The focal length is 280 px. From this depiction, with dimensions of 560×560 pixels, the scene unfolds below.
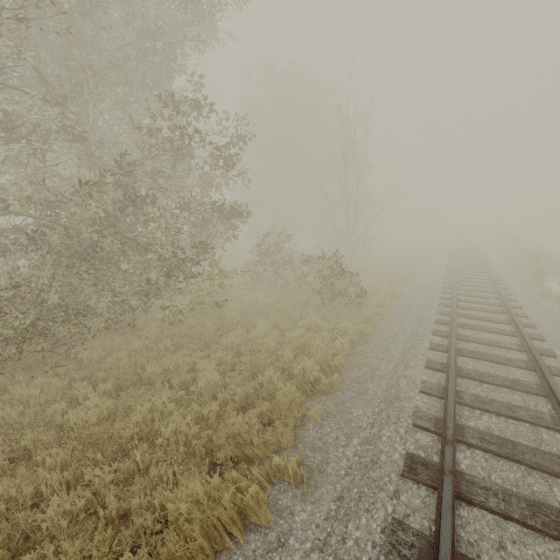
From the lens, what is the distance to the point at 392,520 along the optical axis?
2924mm

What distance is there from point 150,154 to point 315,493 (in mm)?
9086

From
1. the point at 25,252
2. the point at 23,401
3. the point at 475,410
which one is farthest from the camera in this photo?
the point at 25,252

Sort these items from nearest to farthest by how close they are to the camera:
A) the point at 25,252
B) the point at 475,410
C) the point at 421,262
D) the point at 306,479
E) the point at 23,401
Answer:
the point at 306,479, the point at 475,410, the point at 23,401, the point at 25,252, the point at 421,262

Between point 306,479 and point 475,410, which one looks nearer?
point 306,479

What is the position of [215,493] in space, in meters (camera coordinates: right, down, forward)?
(-0.72, 2.37, 3.12)

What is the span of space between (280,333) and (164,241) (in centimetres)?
460

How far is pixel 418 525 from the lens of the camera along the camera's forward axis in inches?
115

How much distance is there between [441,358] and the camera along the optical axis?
20.9ft

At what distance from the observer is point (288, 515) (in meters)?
3.17

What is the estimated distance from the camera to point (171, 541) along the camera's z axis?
123 inches

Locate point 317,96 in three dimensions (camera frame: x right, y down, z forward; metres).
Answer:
(3.22, -15.86, 24.22)

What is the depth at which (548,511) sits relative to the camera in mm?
3000

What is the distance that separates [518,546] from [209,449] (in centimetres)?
407

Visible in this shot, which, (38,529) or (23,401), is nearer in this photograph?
(38,529)

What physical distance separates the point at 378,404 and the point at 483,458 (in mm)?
1617

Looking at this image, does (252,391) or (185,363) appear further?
(185,363)

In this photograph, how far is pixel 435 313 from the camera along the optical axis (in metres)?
9.29

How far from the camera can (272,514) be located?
320 centimetres

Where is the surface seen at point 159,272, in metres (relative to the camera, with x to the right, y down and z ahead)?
(-3.53, -0.22, 8.23)

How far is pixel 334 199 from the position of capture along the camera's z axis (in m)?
27.2

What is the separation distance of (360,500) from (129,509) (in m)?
2.93
